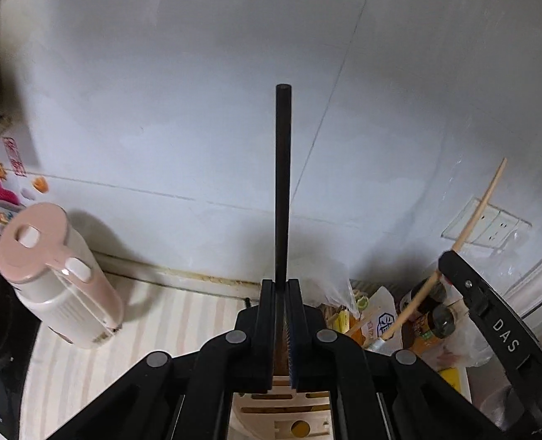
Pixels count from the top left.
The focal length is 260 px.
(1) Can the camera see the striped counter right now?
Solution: yep
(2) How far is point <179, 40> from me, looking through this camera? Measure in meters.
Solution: about 0.169 metres
